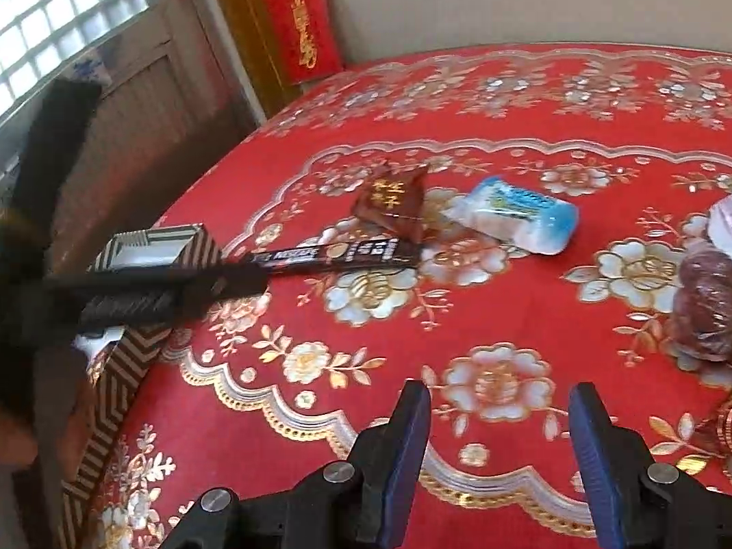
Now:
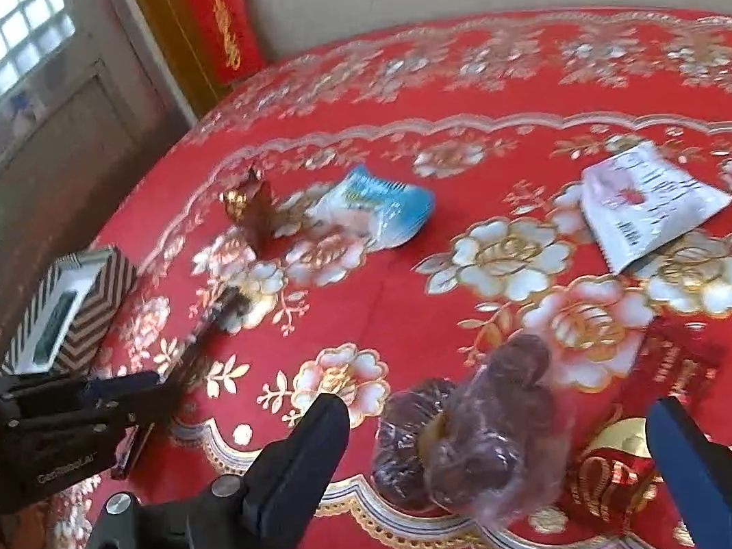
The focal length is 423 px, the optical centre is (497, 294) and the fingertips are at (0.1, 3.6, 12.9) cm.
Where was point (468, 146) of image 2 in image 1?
[592, 170]
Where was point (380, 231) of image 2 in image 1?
[535, 239]
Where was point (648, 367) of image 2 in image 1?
out of view
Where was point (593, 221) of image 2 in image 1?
[724, 249]
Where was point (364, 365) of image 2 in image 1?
[524, 363]
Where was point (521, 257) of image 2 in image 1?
[662, 275]
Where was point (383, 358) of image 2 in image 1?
[543, 357]
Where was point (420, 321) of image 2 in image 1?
[577, 325]
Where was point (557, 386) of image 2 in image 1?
[707, 387]
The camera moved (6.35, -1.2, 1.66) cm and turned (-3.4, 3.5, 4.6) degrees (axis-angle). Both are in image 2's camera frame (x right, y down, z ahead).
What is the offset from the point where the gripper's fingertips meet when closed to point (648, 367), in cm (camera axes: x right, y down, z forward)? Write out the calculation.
Same point in image 1: out of view, so can't triangulate
Depth ≈ 14.8 cm
Right of the camera ≈ 5.6 cm
Down from the camera ≈ 2.7 cm
From the fingertips = (right, down, depth) − fingertips = (5.6, 2.7, 14.8) − (0.1, 3.6, 12.9) = (5.5, -0.9, 1.9) cm
Would the fingertips close on that exact spot? no
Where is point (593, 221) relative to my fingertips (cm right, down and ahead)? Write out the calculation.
Same point in image 1: (724, 249)
Lens distortion: too large to triangulate
Depth ≈ 20.0 cm
Right of the camera = (x − centre x) × depth ÷ focal length = (593 − 497) × 20.0 ÷ 423 = 4.5 cm
Down from the camera = (y − centre y) × depth ÷ focal length = (221 − 294) × 20.0 ÷ 423 = -3.5 cm
From the fingertips = (right, down, depth) − fingertips = (4.5, -3.5, 20.0) − (0.1, 3.6, 12.9) = (4.4, -7.1, 7.1) cm
Would the fingertips close on that exact spot? no
